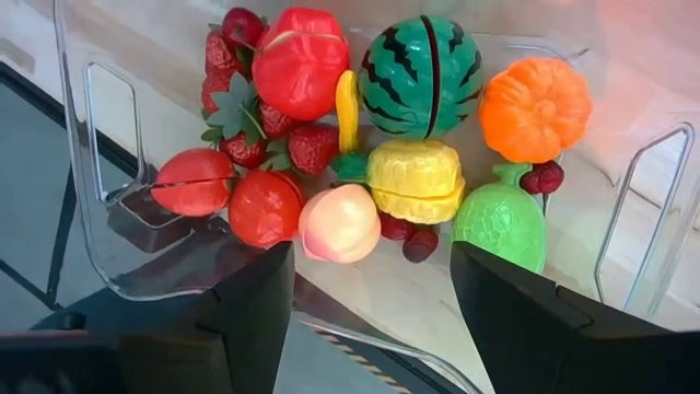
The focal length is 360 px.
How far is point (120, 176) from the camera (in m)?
0.31
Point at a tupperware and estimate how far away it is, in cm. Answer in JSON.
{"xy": [620, 209], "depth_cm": 20.3}
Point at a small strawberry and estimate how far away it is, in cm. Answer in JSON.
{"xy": [543, 180], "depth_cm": 19.0}
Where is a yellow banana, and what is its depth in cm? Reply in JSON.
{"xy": [346, 88], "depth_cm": 18.7}
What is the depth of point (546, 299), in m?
0.07
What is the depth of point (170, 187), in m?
0.21
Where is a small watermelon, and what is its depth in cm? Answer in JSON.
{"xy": [421, 71], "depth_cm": 15.9}
